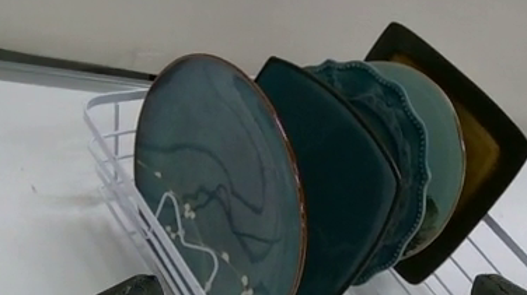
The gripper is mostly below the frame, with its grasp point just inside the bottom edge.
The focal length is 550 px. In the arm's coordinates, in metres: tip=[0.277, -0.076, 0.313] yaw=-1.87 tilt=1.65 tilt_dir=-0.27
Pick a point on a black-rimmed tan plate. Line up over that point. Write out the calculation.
Black-rimmed tan plate: pixel (498, 150)
Going straight down, the gripper lands: below the picture
Offset right in the picture ≈ 0.198 m
Offset up in the picture ≈ 0.280 m
Picture right, in the arm's axes = (cos(yaw), sin(yaw)) = (cos(-1.87), sin(-1.87)) = (-0.295, -0.956)
Picture up, in the arm's axes = (-sin(yaw), cos(yaw)) = (0.956, -0.295)
Move = offset right · picture right + offset up · picture up = 0.198 · (-0.295, -0.956) + 0.280 · (0.956, -0.295) = (0.209, -0.272) m
Target = tip + move = (0.277, -0.076) + (0.209, -0.272) = (0.486, -0.348) m
Distance to move = √(0.209² + (-0.272)²) = 0.343 m
Lined up before moving (within 0.02 m)? 0.343 ≥ 0.02, so no
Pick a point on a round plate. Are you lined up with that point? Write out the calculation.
Round plate: pixel (430, 101)
Going straight down, the gripper lands: below the picture
Offset right in the picture ≈ 0.132 m
Offset up in the picture ≈ 0.308 m
Picture right, in the arm's axes = (cos(yaw), sin(yaw)) = (cos(-1.87), sin(-1.87)) = (-0.295, -0.956)
Picture up, in the arm's axes = (-sin(yaw), cos(yaw)) = (0.956, -0.295)
Move = offset right · picture right + offset up · picture up = 0.132 · (-0.295, -0.956) + 0.308 · (0.956, -0.295) = (0.256, -0.217) m
Target = tip + move = (0.277, -0.076) + (0.256, -0.217) = (0.533, -0.293) m
Distance to move = √(0.256² + (-0.217)²) = 0.336 m
Lined up (within 0.02 m)? 0.336 ≥ 0.02, so no
